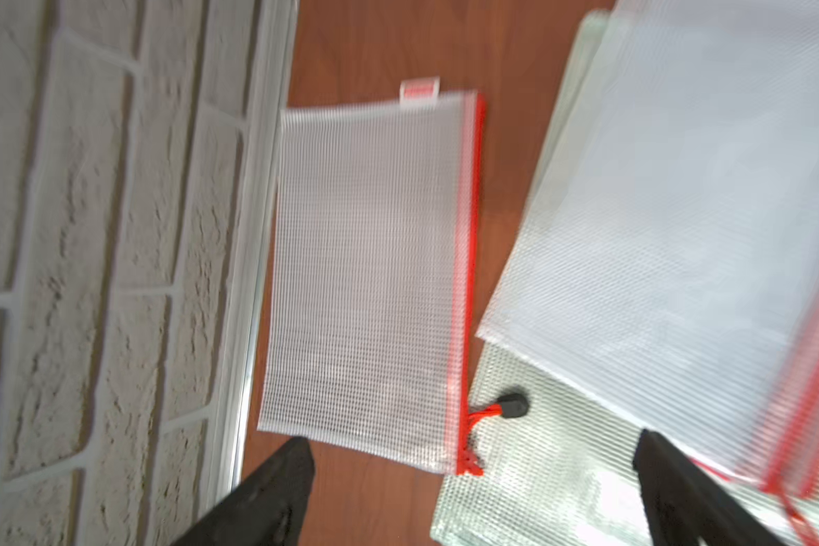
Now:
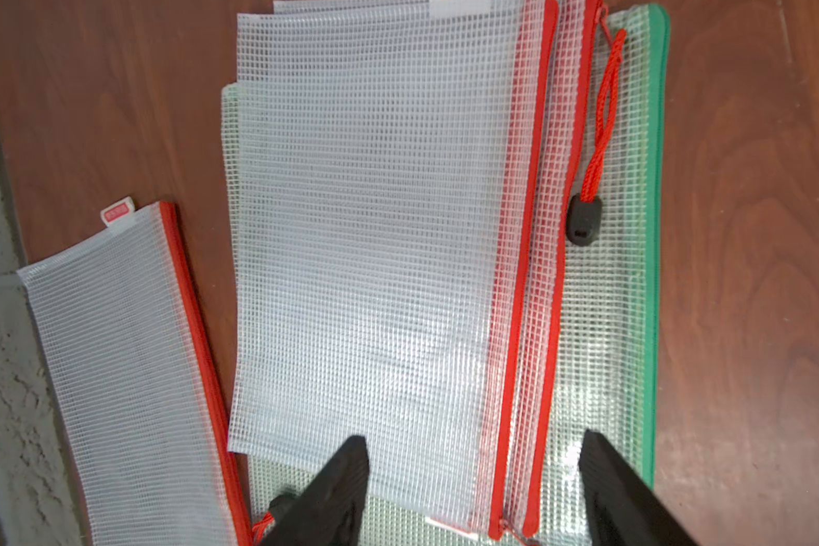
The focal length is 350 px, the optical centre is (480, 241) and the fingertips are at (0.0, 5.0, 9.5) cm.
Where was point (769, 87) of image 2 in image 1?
out of view
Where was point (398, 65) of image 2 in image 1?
[792, 51]
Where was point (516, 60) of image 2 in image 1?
out of view
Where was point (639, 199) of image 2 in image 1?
out of view
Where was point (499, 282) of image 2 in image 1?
out of view
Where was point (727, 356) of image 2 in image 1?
out of view
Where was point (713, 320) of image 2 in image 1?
out of view
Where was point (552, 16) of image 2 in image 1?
out of view
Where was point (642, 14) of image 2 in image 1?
out of view
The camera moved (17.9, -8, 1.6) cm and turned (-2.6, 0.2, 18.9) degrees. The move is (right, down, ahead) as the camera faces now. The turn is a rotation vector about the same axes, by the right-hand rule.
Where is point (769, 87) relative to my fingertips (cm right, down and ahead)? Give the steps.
Same point in image 1: out of view, so can't triangulate
Depth ≈ 14.1 cm
Right of the camera ≈ 11.7 cm
Down from the camera ≈ -5.9 cm
From the fingertips = (right, down, depth) − fingertips = (11.7, -5.9, 14.1) − (0.0, 5.0, 9.5) = (11.7, -10.9, 4.6) cm
Would the fingertips close on that exact spot? no
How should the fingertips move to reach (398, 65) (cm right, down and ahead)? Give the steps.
Same point in image 1: (792, 51)
Lens distortion: small
Corrected for the turn = (792, 51) rotated by (2.6, -0.2, -18.9) degrees = (717, -64)
Shift in x = 717 − 398 = 319 px
Pixels from centre = 717 − 480 = 237 px
Depth = (focal length × move right − pixels from centre × move ahead) ÷ shift = (350 × 17.9 − 237 × 1.6) ÷ 319 = (6265 − 379.2) ÷ 319 = 5885.8 ÷ 319 = 18.5 cm
Right of the camera ≈ -4.3 cm
Down from the camera ≈ -8.7 cm
From the fingertips = (right, down, depth) − fingertips = (-4.3, -8.7, 18.5) − (0.0, 5.0, 9.5) = (-4.3, -13.7, 9.0) cm
Would the fingertips close on that exact spot? no
